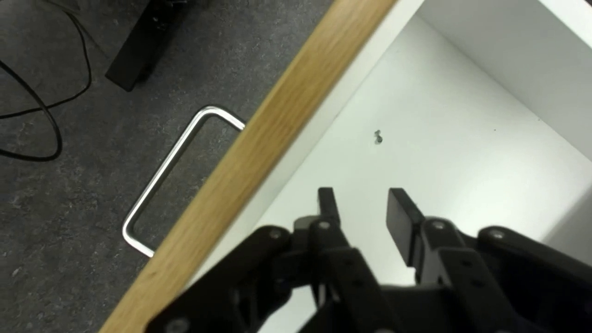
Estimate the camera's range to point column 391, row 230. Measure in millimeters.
approx. 166 millimeters
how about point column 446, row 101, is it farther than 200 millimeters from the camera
yes
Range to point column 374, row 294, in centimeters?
approx. 8.3 centimeters
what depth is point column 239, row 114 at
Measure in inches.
approx. 38.3 inches
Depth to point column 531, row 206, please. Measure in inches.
approx. 10.7 inches
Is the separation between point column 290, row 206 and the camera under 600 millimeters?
yes
